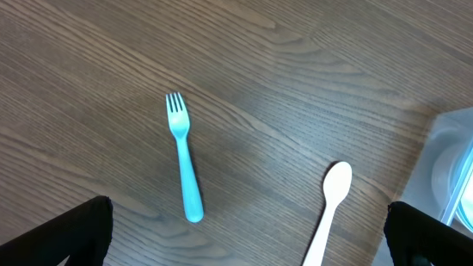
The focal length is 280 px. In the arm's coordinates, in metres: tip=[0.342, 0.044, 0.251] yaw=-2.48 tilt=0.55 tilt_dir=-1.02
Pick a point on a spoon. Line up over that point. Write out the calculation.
Spoon: pixel (337, 181)
Where the gripper would land: (236, 157)
Gap right in the image ≈ 0.125 m
Gap up in the image ≈ -0.028 m
Image right, in the arm's axes = (cos(yaw), sin(yaw)) = (cos(-2.48), sin(-2.48)) = (-0.789, -0.614)
Image up, in the arm's axes = (-sin(yaw), cos(yaw)) = (0.614, -0.789)
Move = gap right × image right + gap up × image up = 0.125 × (-0.789, -0.614) + (-0.028) × (0.614, -0.789) = (-0.116, -0.055) m
New position = tip + move = (0.342, 0.044) + (-0.116, -0.055) = (0.226, -0.011) m
Length of the move = √((-0.116)² + (-0.055)²) = 0.128 m
Lined up to begin with (within 0.02 m)? 0.128 ≥ 0.02, so no
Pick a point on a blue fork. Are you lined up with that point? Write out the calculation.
Blue fork: pixel (178, 115)
Where the gripper would land: (236, 157)
Gap right in the image ≈ -0.072 m
Gap up in the image ≈ 0.051 m
Image right, in the arm's axes = (cos(yaw), sin(yaw)) = (cos(-2.48), sin(-2.48)) = (-0.789, -0.614)
Image up, in the arm's axes = (-sin(yaw), cos(yaw)) = (0.614, -0.789)
Move = gap right × image right + gap up × image up = -0.072 × (-0.789, -0.614) + 0.051 × (0.614, -0.789) = (0.088, 0.004) m
New position = tip + move = (0.342, 0.044) + (0.088, 0.004) = (0.430, 0.048) m
Length of the move = √(0.088² + 0.004²) = 0.088 m
Lined up (within 0.02 m)? 0.088 ≥ 0.02, so no
